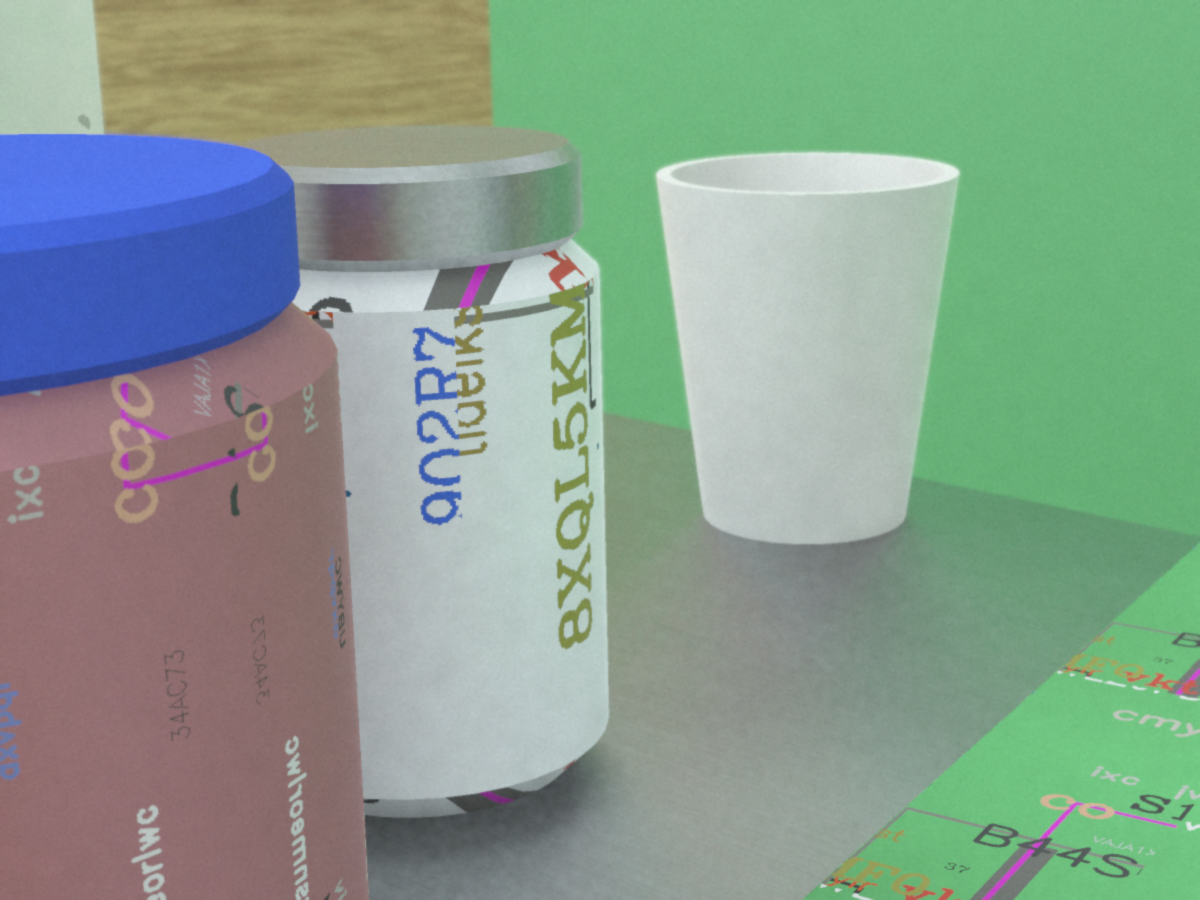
Next, the distance between point <223, 484> and the cup located at <806, 333>. (Unit: centimeters) Round it. Digits only.
25
Need depth of the cup located at <806, 333> from the camera. (Unit: centimeters) Round it. Digits only.
42
How far does the camera sit from the jar located at <462, 450> in centimeters? Round it. Digits only.
29
